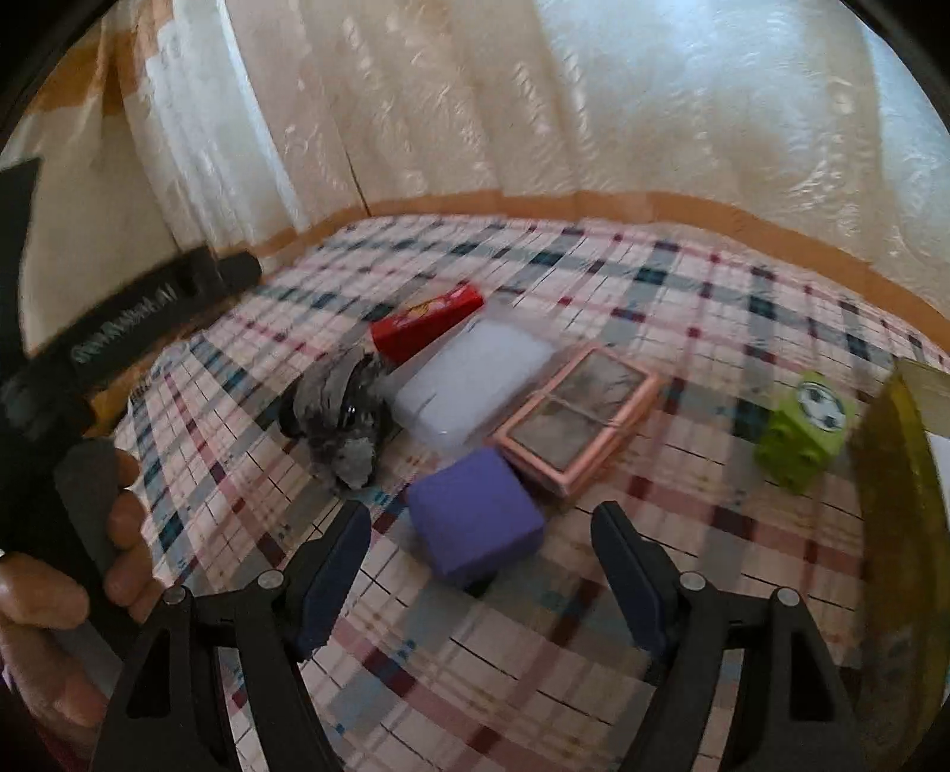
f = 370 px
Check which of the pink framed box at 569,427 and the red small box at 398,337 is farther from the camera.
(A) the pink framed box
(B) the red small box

B

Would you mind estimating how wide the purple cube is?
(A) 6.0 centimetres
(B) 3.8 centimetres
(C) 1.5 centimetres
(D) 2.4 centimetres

B

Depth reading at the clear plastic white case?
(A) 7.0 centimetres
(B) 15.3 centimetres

B

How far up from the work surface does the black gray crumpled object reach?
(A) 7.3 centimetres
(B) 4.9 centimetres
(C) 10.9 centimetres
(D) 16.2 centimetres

B

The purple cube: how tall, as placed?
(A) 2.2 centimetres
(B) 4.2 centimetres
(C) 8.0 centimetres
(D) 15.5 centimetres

A

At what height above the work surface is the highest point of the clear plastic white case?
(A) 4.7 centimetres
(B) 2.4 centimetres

B

